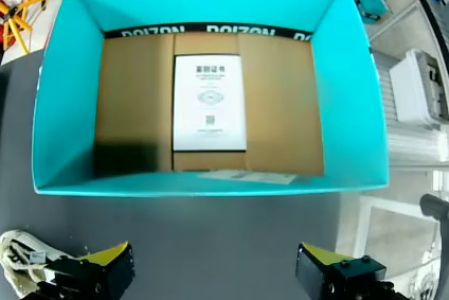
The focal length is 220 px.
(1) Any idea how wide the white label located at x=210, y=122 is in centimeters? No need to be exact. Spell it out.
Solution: Eleven centimetres.
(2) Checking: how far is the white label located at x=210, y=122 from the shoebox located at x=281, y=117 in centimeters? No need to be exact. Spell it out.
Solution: Eleven centimetres.
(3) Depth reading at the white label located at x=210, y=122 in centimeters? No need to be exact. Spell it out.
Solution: Thirty-five centimetres.
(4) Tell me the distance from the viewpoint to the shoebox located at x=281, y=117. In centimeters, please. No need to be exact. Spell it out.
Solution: Thirty-four centimetres.
